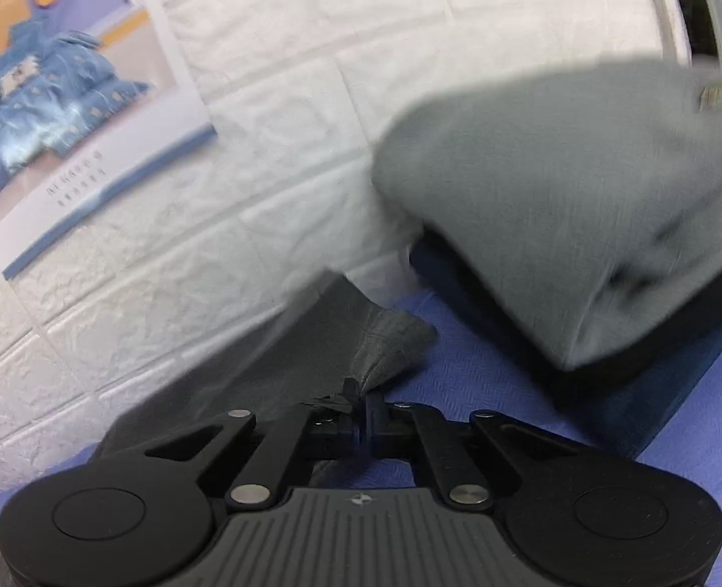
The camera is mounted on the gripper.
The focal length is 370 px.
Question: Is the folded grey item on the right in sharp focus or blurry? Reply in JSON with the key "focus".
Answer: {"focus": "blurry"}

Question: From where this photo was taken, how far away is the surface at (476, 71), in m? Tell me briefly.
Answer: Roughly 0.229 m.

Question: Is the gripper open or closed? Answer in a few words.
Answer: Closed, or nearly so

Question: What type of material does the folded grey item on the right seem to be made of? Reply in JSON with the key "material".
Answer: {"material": "fabric"}

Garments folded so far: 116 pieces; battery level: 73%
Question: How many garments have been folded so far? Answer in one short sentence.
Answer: So far, 116 pieces have been folded.

